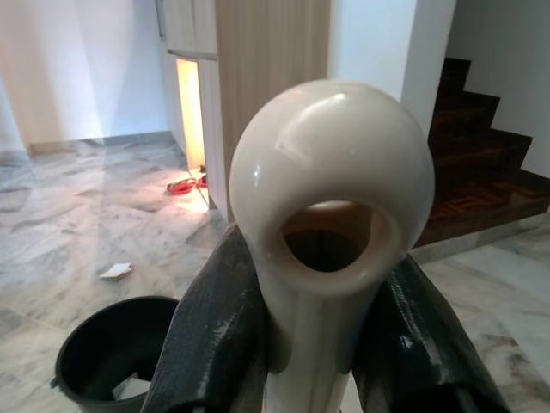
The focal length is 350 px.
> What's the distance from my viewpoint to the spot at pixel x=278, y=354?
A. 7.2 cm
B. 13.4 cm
A
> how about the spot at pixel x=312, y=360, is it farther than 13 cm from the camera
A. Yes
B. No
B
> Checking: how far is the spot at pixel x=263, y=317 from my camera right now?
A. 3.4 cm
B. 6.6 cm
B
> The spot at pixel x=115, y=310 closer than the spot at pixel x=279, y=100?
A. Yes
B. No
B
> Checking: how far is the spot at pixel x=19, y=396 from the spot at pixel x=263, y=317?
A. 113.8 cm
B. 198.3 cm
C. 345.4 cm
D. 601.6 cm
A
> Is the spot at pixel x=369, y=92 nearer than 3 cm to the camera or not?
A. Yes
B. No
B
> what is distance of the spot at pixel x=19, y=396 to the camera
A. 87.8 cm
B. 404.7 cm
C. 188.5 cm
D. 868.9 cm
A
